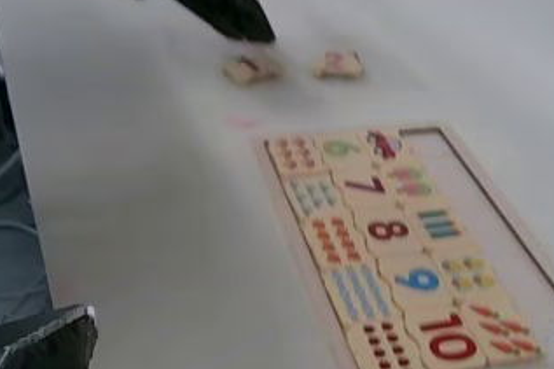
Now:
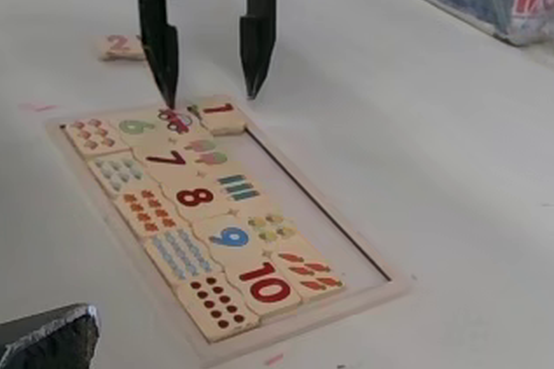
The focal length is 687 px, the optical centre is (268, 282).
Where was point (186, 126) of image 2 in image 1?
[393, 151]
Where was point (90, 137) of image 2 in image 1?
[290, 156]
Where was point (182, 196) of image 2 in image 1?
[374, 228]
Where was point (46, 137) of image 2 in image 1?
[249, 154]
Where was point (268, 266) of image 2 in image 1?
[455, 318]
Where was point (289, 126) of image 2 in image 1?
[507, 158]
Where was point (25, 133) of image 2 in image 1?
[224, 148]
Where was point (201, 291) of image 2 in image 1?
[374, 336]
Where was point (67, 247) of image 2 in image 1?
[242, 272]
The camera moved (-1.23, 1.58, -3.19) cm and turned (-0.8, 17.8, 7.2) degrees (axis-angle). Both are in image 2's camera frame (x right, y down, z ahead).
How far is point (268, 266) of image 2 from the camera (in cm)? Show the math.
In image 1: (455, 318)
Lens distortion: small
Corrected for the turn = (455, 318) rotated by (0.8, -17.8, -7.2) degrees = (240, 298)
Disparity in y = 298 - 266 = 32 px
Pixels from centre = 298 - 282 = 16 px
Depth = (focal length × move down - pixels from centre × move ahead) / disparity = (687 × 1.58 - 16 × (-3.19)) / 32 = (1085.46 - (-51.04)) / 32 = 1136.5 / 32 = 35.5 cm
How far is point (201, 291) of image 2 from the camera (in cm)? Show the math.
In image 1: (374, 336)
Lens distortion: small
Corrected for the turn = (374, 336) rotated by (0.8, -17.8, -7.2) degrees = (165, 326)
Disparity in x = 165 - 201 = -36 px
Pixels from centre = 165 - 268 = -103 px
Depth = (focal length × move right - pixels from centre × move ahead) / disparity = (687 × (-1.23) - (-103) × (-3.19)) / (-36) = (-845.01 - 328.57) / (-36) = -1173.58 / (-36) = 32.6 cm
